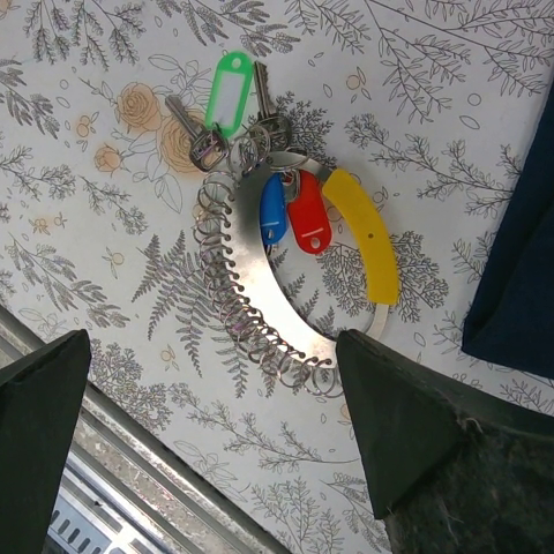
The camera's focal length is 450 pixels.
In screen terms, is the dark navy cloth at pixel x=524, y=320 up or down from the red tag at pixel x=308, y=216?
Down
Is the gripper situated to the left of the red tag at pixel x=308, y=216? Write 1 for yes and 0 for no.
1
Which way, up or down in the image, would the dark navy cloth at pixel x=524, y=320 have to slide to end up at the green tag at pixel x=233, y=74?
Up
